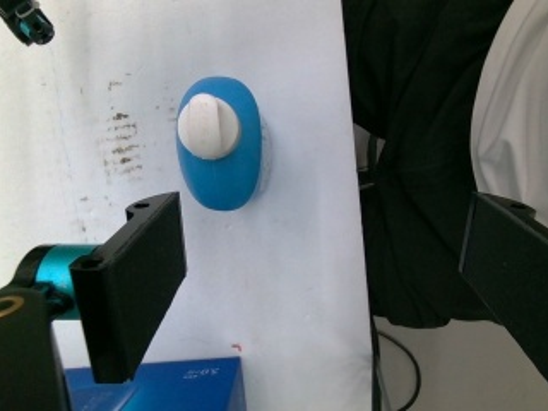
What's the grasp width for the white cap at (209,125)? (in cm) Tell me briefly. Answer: I'd put it at 3.1 centimeters.
